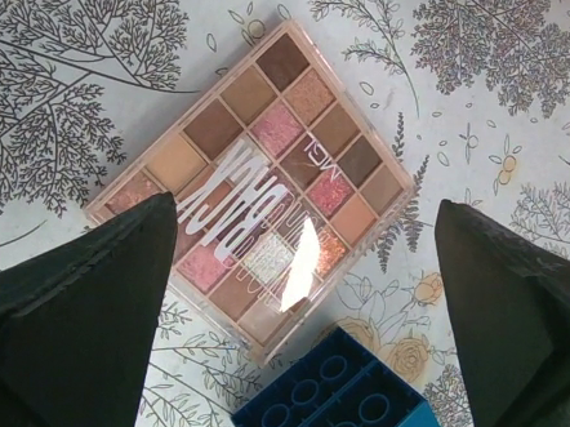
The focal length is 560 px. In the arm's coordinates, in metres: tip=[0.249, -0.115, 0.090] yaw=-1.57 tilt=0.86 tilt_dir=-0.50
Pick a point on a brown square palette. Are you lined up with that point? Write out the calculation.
Brown square palette: pixel (285, 178)
Spot straight below the gripper: (211, 168)
Error right in the image ≈ 0.032 m
Error up in the image ≈ -0.007 m
Image right, in the arm's axes = (cos(yaw), sin(yaw)) = (cos(-1.57), sin(-1.57)) = (0.001, -1.000)
Image up, in the arm's axes = (-sin(yaw), cos(yaw)) = (1.000, 0.001)
Move = error right × image right + error up × image up = 0.032 × (0.001, -1.000) + (-0.007) × (1.000, 0.001) = (-0.007, -0.032) m
New position = tip + move = (0.249, -0.115) + (-0.007, -0.032) = (0.242, -0.147) m
Distance to move = √((-0.007)² + (-0.032)²) = 0.033 m
Lined up (within 0.02 m)? 0.033 ≥ 0.02, so no
